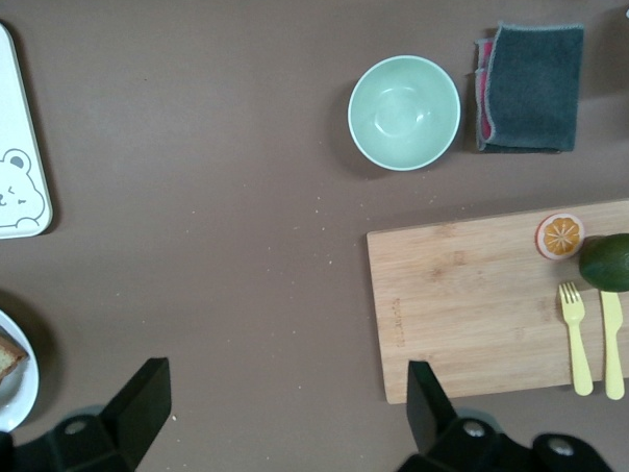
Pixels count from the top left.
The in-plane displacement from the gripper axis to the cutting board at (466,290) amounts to 0.199m right and 0.064m down.
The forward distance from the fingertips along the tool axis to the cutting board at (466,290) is 0.336m.
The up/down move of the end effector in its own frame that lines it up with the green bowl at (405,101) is 0.164m up.
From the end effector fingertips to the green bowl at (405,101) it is 0.376m.
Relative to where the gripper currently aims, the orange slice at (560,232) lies 0.306m right and 0.011m up.
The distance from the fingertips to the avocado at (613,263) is 0.434m.
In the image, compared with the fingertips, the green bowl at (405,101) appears higher.
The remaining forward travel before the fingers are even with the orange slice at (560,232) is 0.321m.
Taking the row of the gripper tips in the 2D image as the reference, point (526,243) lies above it.
